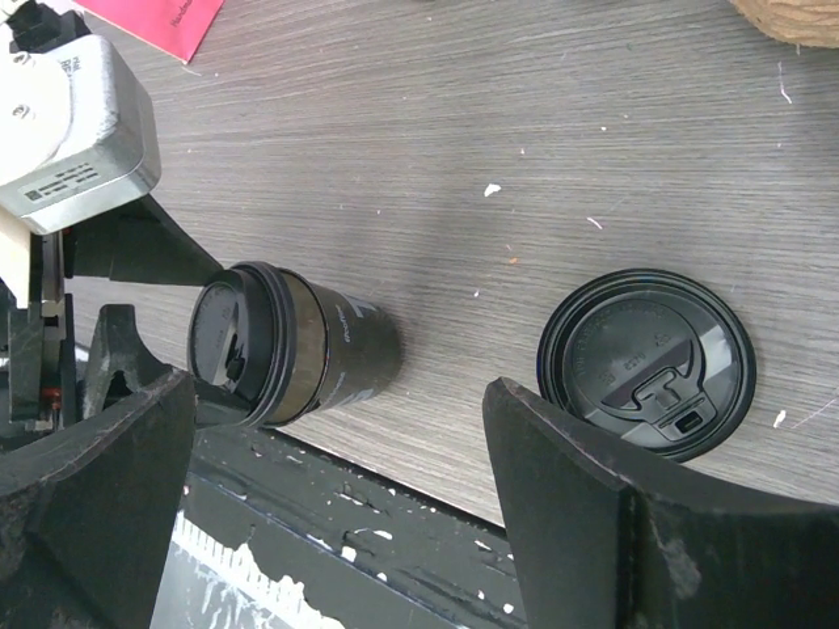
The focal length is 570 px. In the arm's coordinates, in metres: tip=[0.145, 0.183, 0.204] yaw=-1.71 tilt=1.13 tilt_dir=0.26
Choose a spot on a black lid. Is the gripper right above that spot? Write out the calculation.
Black lid: pixel (644, 347)
Where the gripper would land: (566, 388)
Error right in the picture ~ 0.037 m
Error up in the picture ~ 0.019 m
Picture right, in the arm's axes = (cos(yaw), sin(yaw)) = (cos(-1.71), sin(-1.71)) = (-0.139, -0.990)
Picture up, in the arm's axes = (-sin(yaw), cos(yaw)) = (0.990, -0.139)
Move = error right * picture right + error up * picture up = 0.037 * (-0.139, -0.990) + 0.019 * (0.990, -0.139) = (0.014, -0.039) m
New position = tip + move = (0.145, 0.183) + (0.014, -0.039) = (0.159, 0.144) m
Length of the move = sqrt(0.014**2 + (-0.039)**2) = 0.041 m
Lined up (within 0.02 m)? 0.041 >= 0.02, so no
